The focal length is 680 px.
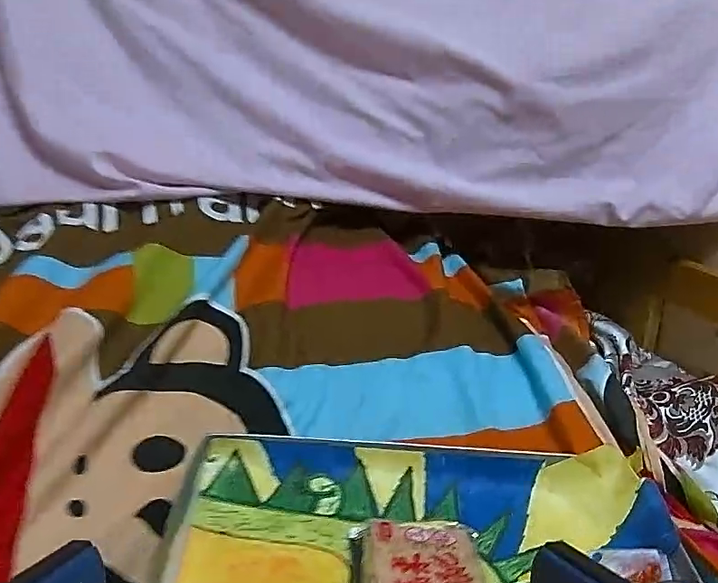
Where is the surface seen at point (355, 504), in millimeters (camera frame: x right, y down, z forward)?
(-2, 159, 486)

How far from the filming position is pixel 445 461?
1.694ft

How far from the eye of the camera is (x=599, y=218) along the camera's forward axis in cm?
72.5

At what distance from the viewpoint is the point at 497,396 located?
0.60m

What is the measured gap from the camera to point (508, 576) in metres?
0.43

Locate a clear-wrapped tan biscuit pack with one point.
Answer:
(425, 577)

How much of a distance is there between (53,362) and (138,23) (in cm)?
45.6

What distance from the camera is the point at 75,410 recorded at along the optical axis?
47.2 cm

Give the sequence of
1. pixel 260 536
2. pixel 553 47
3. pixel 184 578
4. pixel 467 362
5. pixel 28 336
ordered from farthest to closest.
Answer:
pixel 553 47, pixel 467 362, pixel 28 336, pixel 260 536, pixel 184 578

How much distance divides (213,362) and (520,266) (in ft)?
1.34

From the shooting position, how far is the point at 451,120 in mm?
710

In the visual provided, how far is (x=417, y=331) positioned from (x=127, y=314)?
10.42 inches

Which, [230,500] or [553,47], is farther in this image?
[553,47]

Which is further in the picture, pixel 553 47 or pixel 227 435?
pixel 553 47

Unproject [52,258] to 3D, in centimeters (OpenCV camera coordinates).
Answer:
(-28.7, -3.7, 58.8)

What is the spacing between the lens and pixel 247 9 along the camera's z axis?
0.73 metres

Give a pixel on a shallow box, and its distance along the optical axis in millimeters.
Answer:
[215, 482], 489 millimeters

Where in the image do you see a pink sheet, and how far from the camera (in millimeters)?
(315, 30), 714 millimeters

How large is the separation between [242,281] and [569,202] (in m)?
0.37

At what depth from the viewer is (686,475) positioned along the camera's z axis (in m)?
0.52
